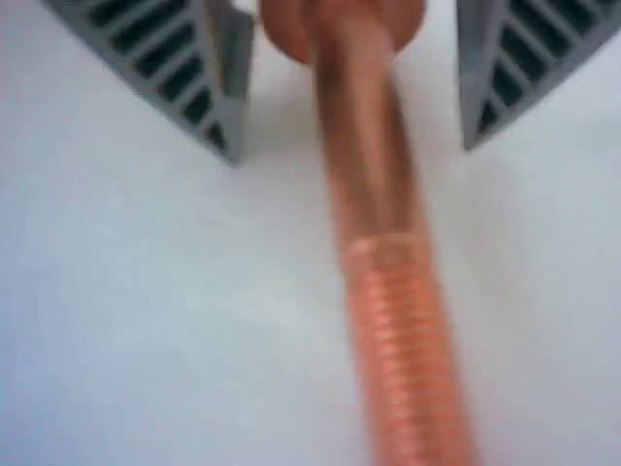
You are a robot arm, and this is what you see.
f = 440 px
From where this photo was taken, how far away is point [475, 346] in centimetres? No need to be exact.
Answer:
It's roughly 14 centimetres from the lens.
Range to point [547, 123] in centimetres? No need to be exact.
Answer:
Roughly 10 centimetres.
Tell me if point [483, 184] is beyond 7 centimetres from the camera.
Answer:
Yes.
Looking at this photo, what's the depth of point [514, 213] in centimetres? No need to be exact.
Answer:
That's 11 centimetres.
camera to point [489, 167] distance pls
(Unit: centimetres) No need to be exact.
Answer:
Somewhere near 10 centimetres.
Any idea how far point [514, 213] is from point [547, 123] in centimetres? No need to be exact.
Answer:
Somewhere around 2 centimetres.
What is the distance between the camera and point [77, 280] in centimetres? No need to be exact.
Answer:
I'd estimate 13 centimetres.
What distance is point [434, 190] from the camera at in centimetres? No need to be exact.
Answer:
It's 11 centimetres away.
